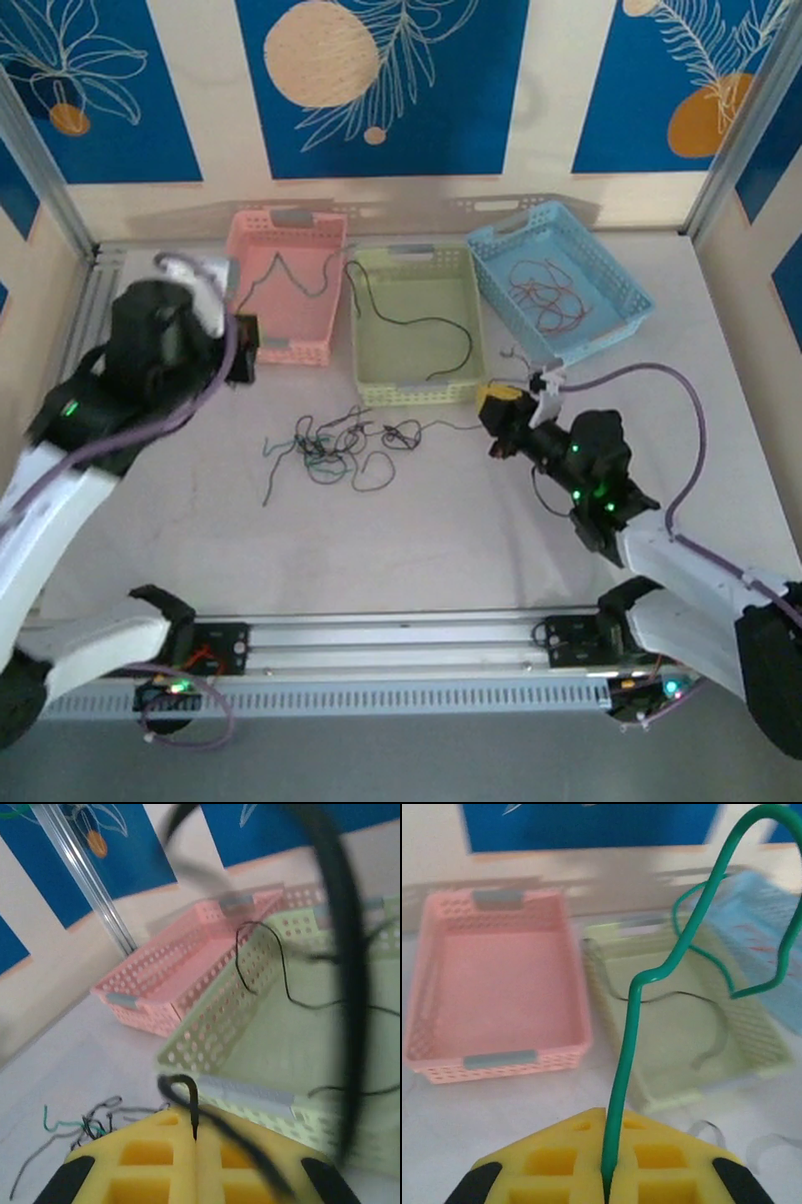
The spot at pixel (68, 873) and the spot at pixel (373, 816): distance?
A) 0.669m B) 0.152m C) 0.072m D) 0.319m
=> A) 0.669m
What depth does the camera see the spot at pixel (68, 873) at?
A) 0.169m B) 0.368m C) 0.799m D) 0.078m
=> C) 0.799m
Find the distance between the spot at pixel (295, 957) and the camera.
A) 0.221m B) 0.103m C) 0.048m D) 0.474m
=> D) 0.474m
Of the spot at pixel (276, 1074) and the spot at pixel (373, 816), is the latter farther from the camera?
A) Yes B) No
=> A) Yes
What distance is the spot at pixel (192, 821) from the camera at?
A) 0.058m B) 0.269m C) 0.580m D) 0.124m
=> C) 0.580m
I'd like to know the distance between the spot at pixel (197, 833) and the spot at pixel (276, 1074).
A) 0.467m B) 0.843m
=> A) 0.467m
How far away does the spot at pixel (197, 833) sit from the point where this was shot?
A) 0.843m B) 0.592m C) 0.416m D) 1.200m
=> B) 0.592m
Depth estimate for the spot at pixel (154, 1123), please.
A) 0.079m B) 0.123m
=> A) 0.079m
